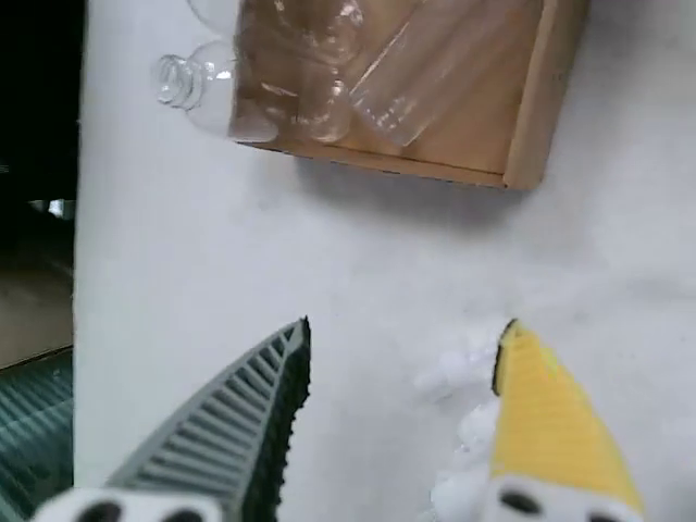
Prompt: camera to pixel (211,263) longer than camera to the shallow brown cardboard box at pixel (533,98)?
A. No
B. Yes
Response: B.

